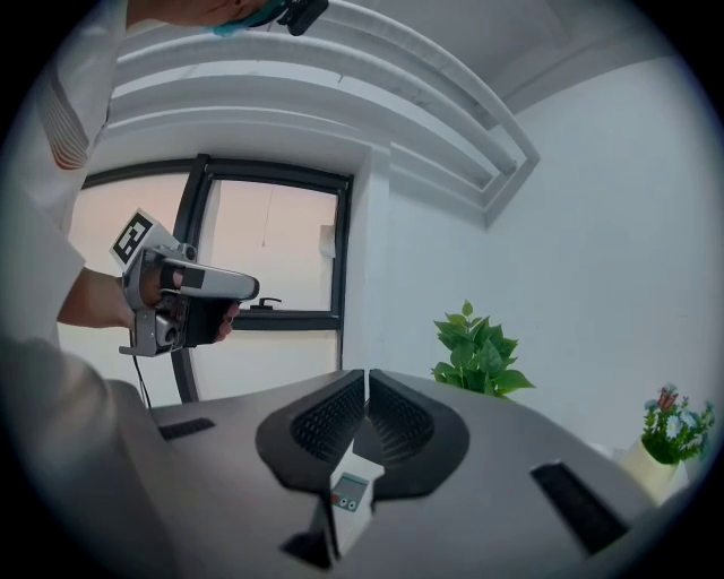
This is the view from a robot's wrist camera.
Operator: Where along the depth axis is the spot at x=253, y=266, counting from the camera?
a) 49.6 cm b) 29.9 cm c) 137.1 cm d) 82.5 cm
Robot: d
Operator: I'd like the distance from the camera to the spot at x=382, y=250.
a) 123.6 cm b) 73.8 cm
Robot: b
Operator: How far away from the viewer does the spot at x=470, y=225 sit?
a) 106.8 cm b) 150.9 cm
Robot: a
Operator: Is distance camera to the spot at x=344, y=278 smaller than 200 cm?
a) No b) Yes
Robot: b
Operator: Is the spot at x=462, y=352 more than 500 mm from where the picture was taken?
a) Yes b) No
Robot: b
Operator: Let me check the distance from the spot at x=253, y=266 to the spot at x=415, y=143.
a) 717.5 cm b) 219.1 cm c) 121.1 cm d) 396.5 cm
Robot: c
